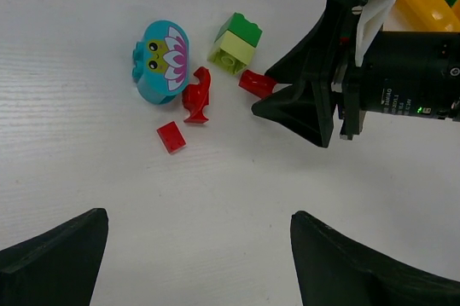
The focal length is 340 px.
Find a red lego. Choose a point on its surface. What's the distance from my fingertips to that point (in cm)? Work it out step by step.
Where the fingertips would meet: pixel (196, 217), depth ≈ 14.9 cm
Red lego: pixel (196, 93), depth ≈ 29.5 cm
Forward = object depth - fingertip depth = 29.5 - 14.9 = 14.6 cm
Right of the fingertips ≈ -0.6 cm
Down from the fingertips ≈ -9.3 cm
Total distance = sqrt(forward^2 + right^2 + down^2) = sqrt(14.6^2 + (-0.6)^2 + (-9.3)^2) = 17.3 cm
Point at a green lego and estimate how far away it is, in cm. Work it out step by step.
Pixel: (238, 25)
Opposite edges: (223, 26), (261, 32)
Apparent size = sqrt((261 - 223)^2 + (32 - 26)^2) = 38 px
Actual size ≈ 3.6 cm
Distance = focal length * actual size / apparent size = 340 * 3.6 / 38 = 32.2 cm
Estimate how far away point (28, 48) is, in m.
0.260
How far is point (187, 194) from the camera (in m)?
0.305
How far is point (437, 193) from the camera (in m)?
0.437
